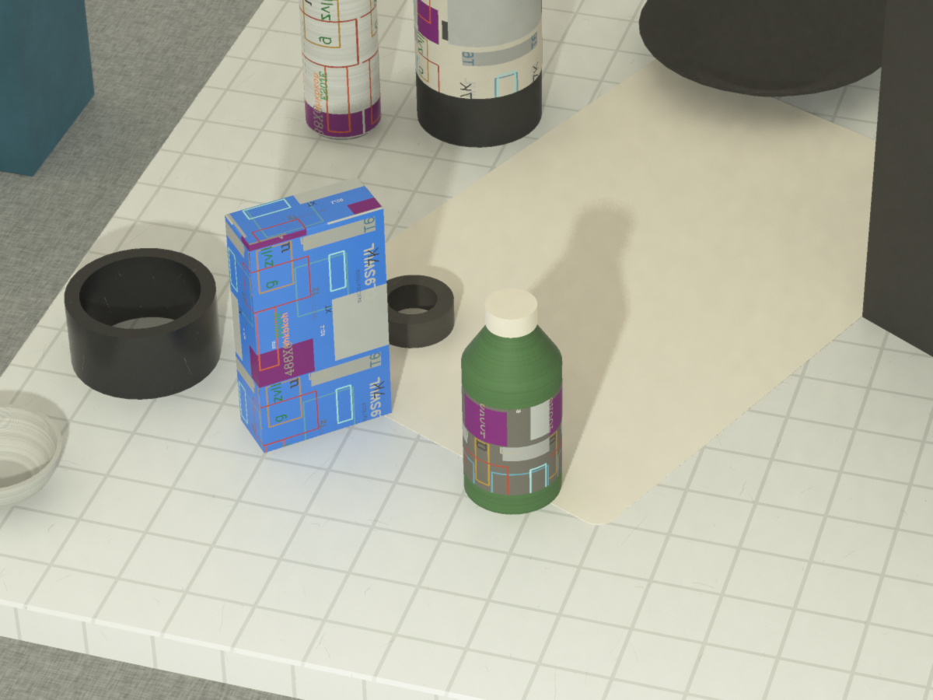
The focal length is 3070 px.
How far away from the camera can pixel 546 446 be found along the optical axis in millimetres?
1790

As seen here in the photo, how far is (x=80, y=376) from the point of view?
1921 mm

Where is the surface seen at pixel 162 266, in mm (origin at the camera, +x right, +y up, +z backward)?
(-193, 53, -1947)

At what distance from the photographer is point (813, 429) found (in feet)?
6.140

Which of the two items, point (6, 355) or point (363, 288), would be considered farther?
point (6, 355)

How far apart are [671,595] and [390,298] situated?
0.316m

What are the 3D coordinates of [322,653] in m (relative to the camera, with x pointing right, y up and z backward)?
(-0.081, -0.170, -1.720)

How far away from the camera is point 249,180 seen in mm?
2095

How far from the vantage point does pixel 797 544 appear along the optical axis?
178.8 cm

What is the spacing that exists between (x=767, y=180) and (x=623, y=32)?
215 millimetres

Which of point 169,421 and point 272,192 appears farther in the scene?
point 272,192

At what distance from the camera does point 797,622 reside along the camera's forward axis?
1.734 meters

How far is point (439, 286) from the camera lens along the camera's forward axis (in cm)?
196.2

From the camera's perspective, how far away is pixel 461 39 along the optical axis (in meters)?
2.071

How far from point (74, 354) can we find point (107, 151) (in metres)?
1.849

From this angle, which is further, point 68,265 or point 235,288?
point 68,265

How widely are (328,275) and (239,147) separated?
346mm
